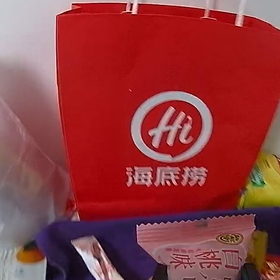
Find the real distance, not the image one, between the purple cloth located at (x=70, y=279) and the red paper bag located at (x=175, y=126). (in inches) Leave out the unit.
8.1
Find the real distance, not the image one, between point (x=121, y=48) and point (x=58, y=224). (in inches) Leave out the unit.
8.4
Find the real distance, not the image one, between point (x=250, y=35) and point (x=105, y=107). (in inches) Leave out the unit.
5.9
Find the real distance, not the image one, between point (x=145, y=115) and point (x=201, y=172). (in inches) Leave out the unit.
4.0
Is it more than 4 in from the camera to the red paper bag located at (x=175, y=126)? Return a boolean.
True
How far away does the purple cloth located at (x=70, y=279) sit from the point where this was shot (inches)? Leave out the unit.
10.7
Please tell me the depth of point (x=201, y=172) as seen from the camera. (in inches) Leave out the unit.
12.3
